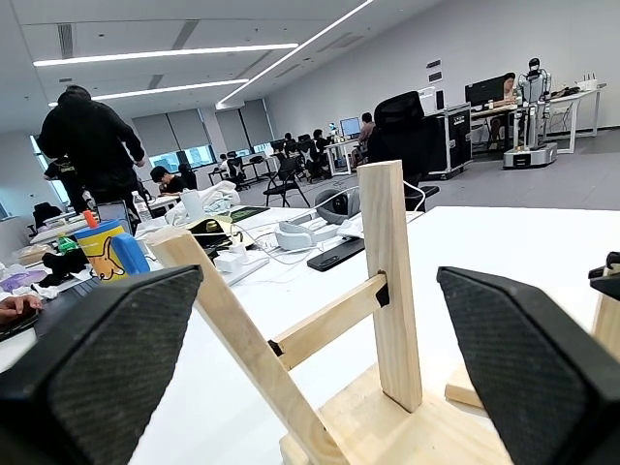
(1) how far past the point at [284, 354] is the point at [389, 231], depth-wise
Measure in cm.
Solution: I'd say 4.1 centimetres.
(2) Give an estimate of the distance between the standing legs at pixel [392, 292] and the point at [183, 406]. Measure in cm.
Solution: I'd say 29.9 centimetres.
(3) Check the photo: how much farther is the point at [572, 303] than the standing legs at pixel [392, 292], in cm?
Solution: by 10.8 centimetres
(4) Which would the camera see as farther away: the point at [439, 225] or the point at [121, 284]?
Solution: The point at [439, 225] is further away.
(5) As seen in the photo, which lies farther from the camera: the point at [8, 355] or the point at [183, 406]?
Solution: Looks like the point at [8, 355].
